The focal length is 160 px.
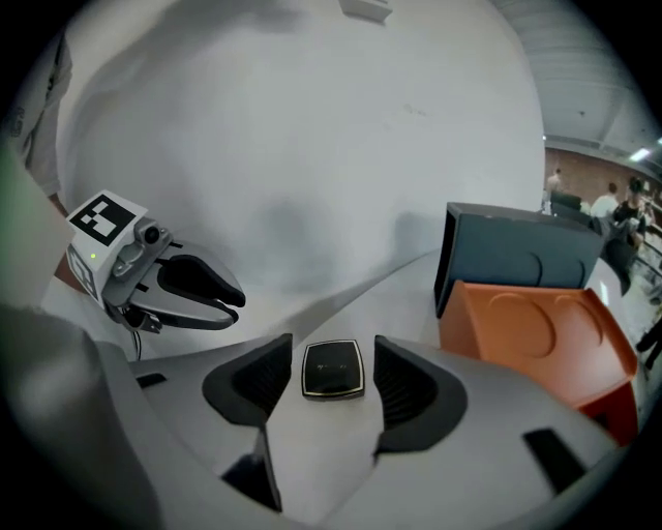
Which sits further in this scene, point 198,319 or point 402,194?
point 402,194

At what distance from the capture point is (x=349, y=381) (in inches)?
5.34

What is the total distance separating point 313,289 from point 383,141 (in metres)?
0.291

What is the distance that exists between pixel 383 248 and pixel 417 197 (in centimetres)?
12.8

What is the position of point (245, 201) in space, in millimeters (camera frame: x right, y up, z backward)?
(-123, 89, -196)

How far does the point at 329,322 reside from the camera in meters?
0.229

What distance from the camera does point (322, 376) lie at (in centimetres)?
14.4

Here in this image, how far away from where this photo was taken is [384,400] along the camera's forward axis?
0.073m

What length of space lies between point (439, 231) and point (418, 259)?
92 mm

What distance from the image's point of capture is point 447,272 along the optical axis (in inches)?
6.53

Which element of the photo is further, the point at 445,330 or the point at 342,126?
the point at 342,126

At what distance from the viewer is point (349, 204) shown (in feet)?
0.808

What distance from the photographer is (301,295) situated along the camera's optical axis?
11.40 inches

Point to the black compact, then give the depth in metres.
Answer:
[332,370], 0.149 metres

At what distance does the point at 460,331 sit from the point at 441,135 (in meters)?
0.374

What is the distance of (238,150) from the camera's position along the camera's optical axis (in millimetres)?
164

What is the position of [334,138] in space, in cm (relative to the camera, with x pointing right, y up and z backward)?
(0.3, 18.7, -19.5)
